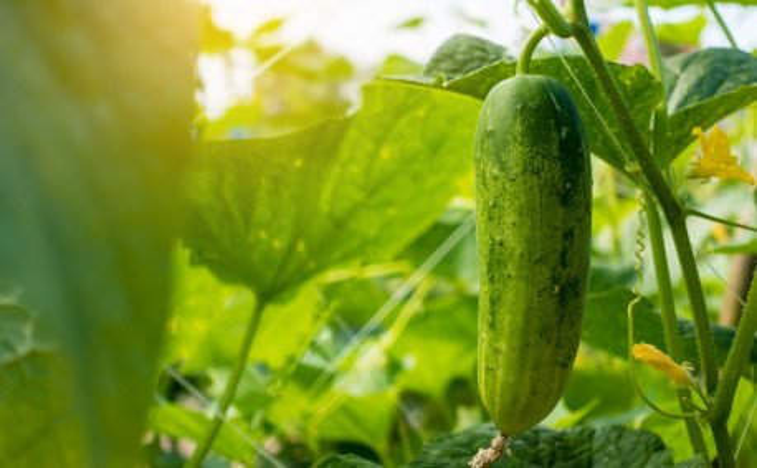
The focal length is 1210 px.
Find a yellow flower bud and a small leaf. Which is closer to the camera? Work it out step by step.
Yellow flower bud: pixel (661, 362), depth ≈ 55.9 cm
Small leaf: pixel (463, 57), depth ≈ 66.4 cm
Compare the depths: 55.9 < 66.4
Closer to the camera: yellow flower bud
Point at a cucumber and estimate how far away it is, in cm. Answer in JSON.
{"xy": [531, 247], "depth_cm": 51.0}
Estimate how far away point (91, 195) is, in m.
0.322
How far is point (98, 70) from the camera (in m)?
0.330
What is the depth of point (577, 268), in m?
0.514
